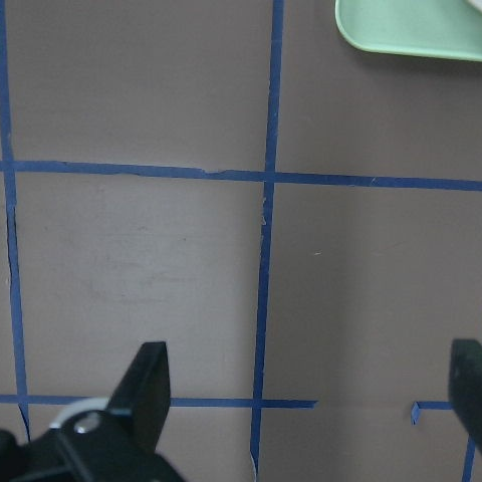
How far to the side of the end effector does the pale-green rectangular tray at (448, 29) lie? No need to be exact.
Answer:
14cm to the right
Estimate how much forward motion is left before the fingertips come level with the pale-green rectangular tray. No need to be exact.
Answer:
31cm
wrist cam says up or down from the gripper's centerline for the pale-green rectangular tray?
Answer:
Up
